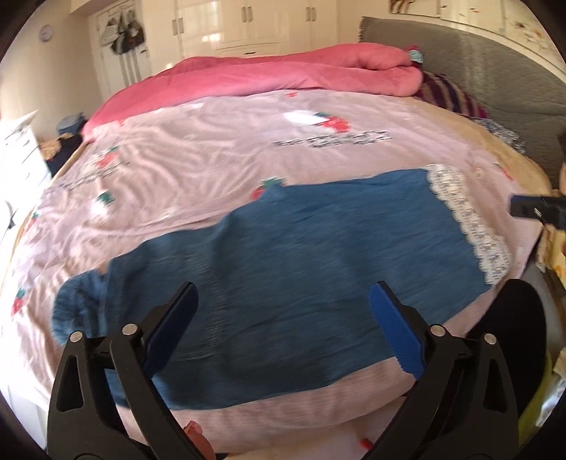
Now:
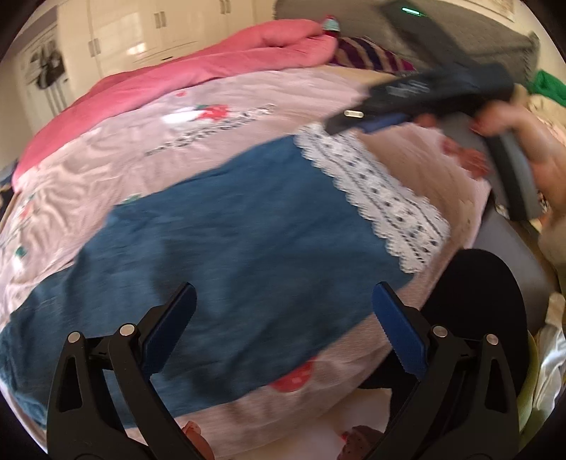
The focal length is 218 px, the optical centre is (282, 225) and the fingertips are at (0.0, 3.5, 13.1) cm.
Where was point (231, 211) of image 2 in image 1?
[391, 216]
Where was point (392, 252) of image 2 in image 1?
[482, 268]
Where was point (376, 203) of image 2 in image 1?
[475, 234]
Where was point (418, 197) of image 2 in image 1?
[497, 236]
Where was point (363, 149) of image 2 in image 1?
[468, 193]
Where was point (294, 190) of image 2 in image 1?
[429, 212]
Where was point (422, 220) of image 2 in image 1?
[499, 251]
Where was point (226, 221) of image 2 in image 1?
[390, 223]
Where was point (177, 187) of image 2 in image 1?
[338, 184]
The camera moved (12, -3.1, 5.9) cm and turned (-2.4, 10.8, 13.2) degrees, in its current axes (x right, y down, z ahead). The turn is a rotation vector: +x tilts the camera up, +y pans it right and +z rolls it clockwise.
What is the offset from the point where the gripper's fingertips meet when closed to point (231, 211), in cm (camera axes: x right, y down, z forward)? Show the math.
Same point in image 1: (391, 216)
Lens distortion: too large to triangulate
Estimated depth ≈ 19.0 cm
Right of the camera = (x - centre x) · depth / focal length = (231 - 282) · 19.0 / 218 = -4.4 cm
Down from the camera = (y - centre y) · depth / focal length = (211 - 225) · 19.0 / 218 = -1.2 cm
Offset = (right, down, depth) - fingertips = (-4.4, -1.2, 19.0) - (0.0, 3.5, 13.1) = (-4.4, -4.7, 5.9) cm
Between the fingers? no
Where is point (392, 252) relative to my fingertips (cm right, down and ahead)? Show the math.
Same point in image 1: (482, 268)
Lens distortion: too large to triangulate
Estimated depth ≈ 15.9 cm
Right of the camera ≈ 8.9 cm
Down from the camera ≈ 2.1 cm
Offset = (right, down, depth) - fingertips = (8.9, 2.1, 15.9) - (0.0, 3.5, 13.1) = (8.9, -1.4, 2.8) cm
Between the fingers? no
